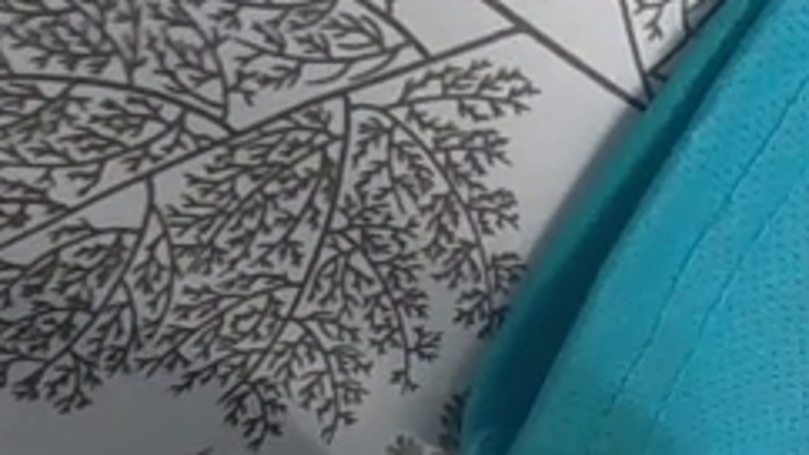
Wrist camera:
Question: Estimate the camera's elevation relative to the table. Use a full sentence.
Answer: The camera is 11cm above the table.

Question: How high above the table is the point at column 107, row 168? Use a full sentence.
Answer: Relative to the table, the height of the point at column 107, row 168 is 0cm.

